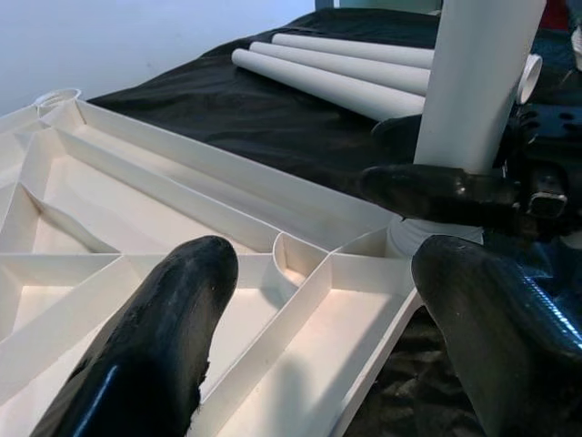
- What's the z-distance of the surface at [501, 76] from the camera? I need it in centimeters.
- That's 14 cm.
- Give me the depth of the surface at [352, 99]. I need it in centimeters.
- Depth: 38 cm.
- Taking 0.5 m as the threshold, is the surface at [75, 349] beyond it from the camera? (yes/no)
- no
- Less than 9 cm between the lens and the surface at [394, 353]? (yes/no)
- no
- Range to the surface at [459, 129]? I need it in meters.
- It's about 0.16 m away.
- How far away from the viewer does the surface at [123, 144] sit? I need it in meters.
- 0.40 m.
